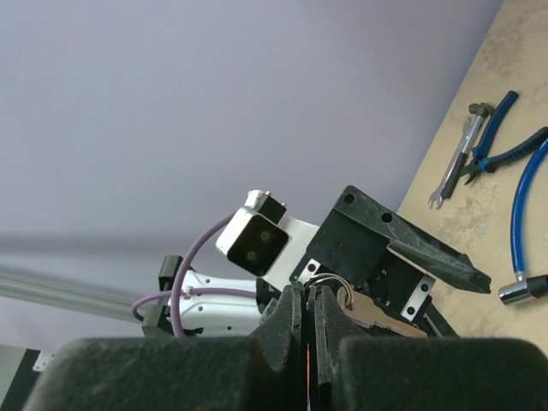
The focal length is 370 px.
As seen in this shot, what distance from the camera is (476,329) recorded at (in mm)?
471

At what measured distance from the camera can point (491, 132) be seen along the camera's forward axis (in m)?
0.540

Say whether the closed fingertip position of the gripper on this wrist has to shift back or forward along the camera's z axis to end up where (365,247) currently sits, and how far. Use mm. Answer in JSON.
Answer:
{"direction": "forward", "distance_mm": 117}

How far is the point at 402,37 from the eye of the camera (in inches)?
25.80

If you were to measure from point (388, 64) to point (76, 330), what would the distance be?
968 millimetres

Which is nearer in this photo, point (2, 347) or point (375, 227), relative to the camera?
point (375, 227)

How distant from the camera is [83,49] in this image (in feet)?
2.068

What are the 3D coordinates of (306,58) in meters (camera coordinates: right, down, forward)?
(0.058, -0.260, 0.660)

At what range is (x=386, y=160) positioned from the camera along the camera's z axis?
738 millimetres

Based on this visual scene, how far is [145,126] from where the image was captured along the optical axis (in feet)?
2.242

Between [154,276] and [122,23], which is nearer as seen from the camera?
[122,23]

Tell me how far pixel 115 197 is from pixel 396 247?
62.2cm

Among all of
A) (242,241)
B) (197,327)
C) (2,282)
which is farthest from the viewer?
(2,282)

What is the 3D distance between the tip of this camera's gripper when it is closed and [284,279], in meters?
0.145

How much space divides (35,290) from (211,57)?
55.6cm

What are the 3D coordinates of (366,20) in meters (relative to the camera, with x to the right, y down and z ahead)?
(0.163, -0.326, 0.643)

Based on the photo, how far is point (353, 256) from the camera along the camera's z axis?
0.872ft

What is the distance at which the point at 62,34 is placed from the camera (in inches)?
24.46

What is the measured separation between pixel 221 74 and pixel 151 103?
5.09 inches

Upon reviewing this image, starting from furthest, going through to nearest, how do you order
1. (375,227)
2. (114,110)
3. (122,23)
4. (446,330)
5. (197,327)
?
(114,110) > (122,23) > (446,330) > (197,327) > (375,227)

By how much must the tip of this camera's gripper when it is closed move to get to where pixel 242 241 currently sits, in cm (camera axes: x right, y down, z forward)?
(-3.7, -0.1, 13.0)

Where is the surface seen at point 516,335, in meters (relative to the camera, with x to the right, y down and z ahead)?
(0.290, 0.156, 0.410)

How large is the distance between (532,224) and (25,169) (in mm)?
811

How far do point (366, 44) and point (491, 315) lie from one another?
0.493 m

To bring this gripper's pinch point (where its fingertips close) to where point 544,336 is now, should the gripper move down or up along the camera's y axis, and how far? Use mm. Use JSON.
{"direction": "down", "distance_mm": 119}

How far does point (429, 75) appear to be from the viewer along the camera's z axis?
682 mm

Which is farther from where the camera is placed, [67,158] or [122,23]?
[67,158]
